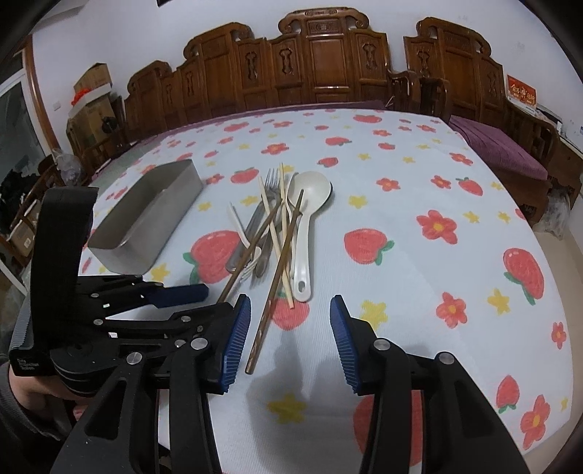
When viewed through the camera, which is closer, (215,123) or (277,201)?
(277,201)

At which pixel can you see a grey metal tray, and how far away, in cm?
(153, 215), 25.1 cm

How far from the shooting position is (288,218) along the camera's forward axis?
0.844 ft

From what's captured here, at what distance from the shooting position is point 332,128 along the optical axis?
469 millimetres

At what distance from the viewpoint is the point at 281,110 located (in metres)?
1.06

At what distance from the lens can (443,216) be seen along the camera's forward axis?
235 mm

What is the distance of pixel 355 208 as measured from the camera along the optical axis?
26.6cm

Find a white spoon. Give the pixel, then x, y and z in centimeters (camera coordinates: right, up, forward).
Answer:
(308, 204), at (2.2, 5.0, 26.5)

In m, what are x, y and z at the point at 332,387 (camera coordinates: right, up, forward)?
(0.031, -0.105, 0.140)

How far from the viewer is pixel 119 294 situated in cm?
13.3

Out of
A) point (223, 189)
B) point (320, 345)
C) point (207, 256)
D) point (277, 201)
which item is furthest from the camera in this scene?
point (223, 189)

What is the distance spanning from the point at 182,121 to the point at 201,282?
1.62 meters

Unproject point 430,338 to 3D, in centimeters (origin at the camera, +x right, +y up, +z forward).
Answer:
(11.6, -7.7, 14.8)

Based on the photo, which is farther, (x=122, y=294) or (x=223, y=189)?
(x=223, y=189)

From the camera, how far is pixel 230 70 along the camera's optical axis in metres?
1.07

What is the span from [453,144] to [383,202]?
331 millimetres

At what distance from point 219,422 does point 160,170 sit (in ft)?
1.35

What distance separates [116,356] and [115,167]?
3.194ft

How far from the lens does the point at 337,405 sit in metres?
0.13
